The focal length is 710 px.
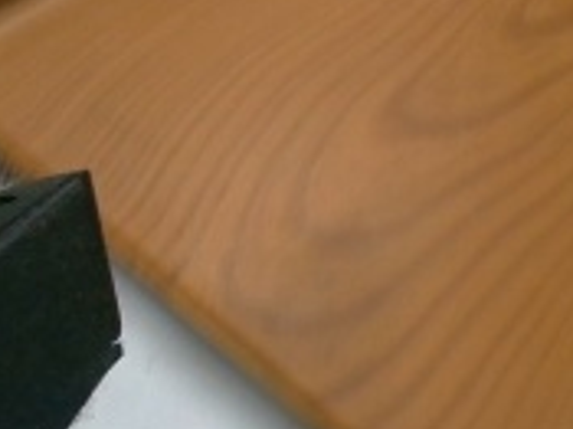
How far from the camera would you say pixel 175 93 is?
0.234 m

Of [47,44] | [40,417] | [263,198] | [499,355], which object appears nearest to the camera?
[40,417]

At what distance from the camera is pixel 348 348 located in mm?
194

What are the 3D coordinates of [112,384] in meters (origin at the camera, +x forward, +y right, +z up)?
(0.189, -0.043, -0.044)

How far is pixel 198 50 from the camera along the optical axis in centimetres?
24.3

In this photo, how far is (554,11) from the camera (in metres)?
0.272

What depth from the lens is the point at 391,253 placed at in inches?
8.29

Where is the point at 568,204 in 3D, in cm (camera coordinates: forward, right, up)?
(22.6, 9.3, 0.4)

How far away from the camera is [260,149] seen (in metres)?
0.226

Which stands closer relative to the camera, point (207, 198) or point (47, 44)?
point (207, 198)

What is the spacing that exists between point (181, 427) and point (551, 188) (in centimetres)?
13.8

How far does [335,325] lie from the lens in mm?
198

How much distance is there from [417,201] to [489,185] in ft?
0.087

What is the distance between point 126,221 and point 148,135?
30 millimetres

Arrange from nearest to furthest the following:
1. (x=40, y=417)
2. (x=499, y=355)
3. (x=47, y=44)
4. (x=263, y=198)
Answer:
(x=40, y=417), (x=499, y=355), (x=263, y=198), (x=47, y=44)

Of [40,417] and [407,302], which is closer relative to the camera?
[40,417]

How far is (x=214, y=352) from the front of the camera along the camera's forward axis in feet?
0.642

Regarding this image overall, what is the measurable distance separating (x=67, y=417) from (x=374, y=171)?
0.155 metres

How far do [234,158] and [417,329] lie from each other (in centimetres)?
7.6

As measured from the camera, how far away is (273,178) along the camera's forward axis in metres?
0.221

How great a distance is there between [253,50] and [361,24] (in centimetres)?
4.1

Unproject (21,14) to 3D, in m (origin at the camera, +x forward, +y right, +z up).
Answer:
(0.243, -0.080, 0.061)

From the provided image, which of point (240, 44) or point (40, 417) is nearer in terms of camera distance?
point (40, 417)
